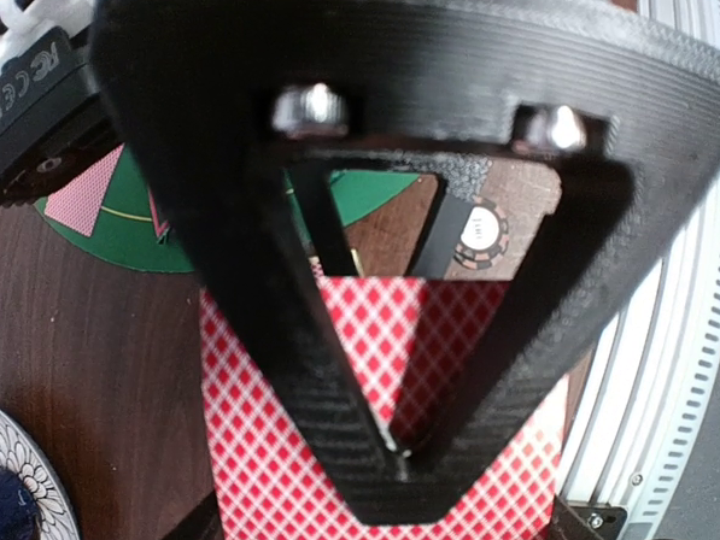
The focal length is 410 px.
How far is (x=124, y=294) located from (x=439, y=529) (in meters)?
0.28

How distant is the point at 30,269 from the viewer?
27.3 cm

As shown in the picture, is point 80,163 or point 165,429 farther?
point 165,429

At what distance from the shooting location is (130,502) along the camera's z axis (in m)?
0.26

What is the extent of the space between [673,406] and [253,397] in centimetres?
32.3

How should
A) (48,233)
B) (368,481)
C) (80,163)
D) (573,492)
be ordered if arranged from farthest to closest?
(48,233) → (573,492) → (80,163) → (368,481)

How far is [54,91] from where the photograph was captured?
61mm

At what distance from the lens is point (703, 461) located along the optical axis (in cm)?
23.1

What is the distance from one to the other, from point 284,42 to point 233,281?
0.03m

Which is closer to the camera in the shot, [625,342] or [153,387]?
[625,342]

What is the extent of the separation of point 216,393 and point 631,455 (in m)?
0.31

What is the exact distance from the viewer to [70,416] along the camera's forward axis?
10.54 inches

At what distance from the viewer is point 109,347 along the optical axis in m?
0.27

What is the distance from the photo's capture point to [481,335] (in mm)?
62

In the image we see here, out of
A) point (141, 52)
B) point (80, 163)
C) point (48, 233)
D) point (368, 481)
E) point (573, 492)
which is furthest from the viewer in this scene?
point (48, 233)

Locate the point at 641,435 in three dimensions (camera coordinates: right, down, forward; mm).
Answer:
(212, 125, 238)

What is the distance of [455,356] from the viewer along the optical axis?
0.204ft

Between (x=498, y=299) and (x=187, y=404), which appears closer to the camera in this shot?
(x=498, y=299)

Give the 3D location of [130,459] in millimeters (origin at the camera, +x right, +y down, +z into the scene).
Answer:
(-184, 148, 263)

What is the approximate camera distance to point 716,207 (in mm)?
236

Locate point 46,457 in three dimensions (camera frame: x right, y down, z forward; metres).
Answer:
(-0.291, 0.168, 0.269)

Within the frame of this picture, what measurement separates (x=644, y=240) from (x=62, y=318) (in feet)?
1.19

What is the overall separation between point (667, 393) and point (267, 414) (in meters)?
0.31
